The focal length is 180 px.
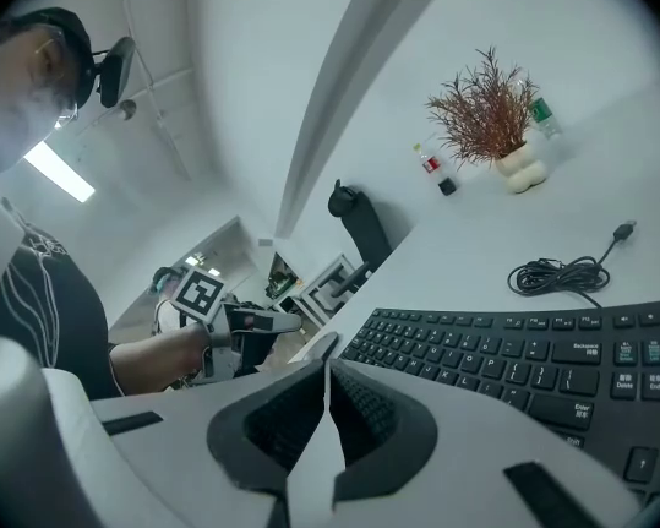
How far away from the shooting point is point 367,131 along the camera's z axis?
2.631ft

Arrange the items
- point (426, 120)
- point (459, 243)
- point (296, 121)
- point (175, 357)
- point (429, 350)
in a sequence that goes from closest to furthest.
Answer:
1. point (429, 350)
2. point (175, 357)
3. point (459, 243)
4. point (426, 120)
5. point (296, 121)

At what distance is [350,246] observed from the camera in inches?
64.11

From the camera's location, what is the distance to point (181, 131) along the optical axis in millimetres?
1611

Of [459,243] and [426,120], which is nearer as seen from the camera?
[459,243]

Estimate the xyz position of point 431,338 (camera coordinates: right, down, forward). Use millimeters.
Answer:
(105, 77, 169)

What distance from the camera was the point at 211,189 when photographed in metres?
2.544

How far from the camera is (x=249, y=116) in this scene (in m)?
1.119

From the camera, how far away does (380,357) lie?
0.207 m

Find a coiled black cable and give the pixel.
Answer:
[563, 276]

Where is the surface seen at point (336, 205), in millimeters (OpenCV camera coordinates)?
(40, -384, 1182)

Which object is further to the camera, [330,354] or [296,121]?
[296,121]

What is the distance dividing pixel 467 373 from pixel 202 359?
29.5 cm

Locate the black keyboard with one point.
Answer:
(550,353)

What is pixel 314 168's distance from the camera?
1.278m

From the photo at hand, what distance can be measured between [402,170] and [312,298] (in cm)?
125.4

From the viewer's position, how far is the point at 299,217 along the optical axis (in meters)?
1.975

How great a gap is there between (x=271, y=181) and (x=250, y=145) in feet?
1.222

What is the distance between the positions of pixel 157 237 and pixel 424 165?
328.4 centimetres
